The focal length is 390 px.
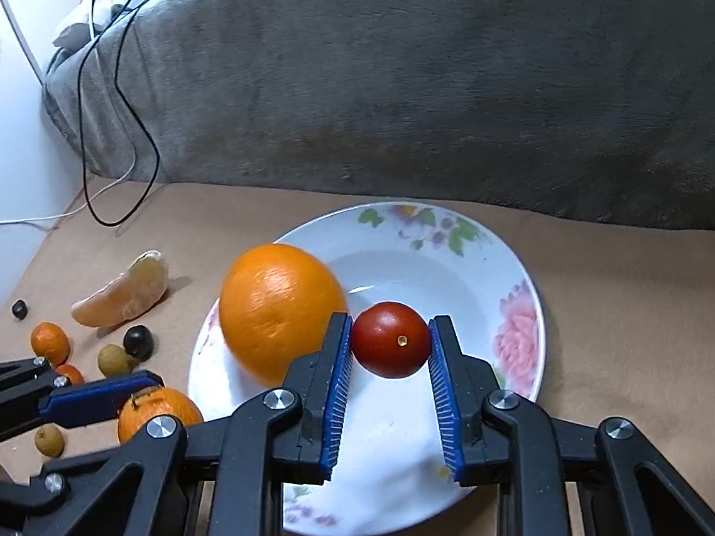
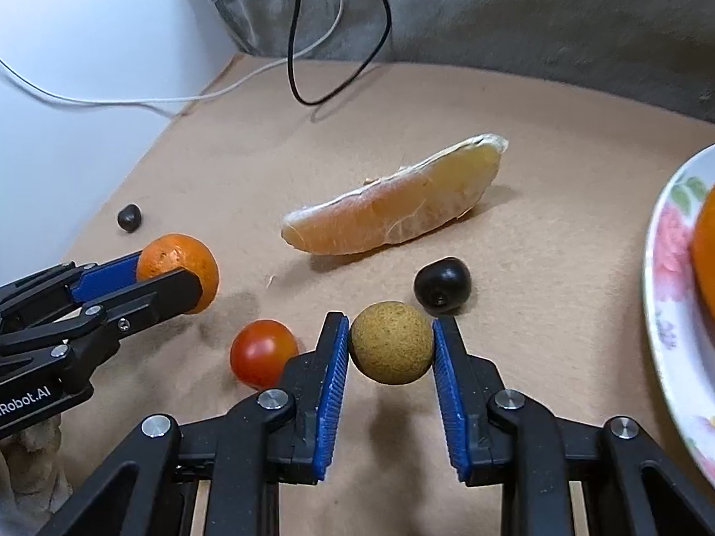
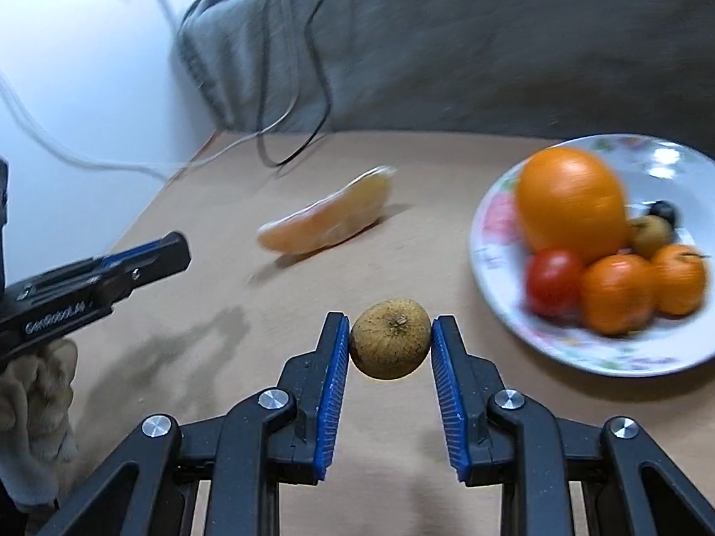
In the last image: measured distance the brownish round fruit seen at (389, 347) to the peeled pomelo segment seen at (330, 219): 18.5 centimetres.
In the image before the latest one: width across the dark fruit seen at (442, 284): 2.4 centimetres.
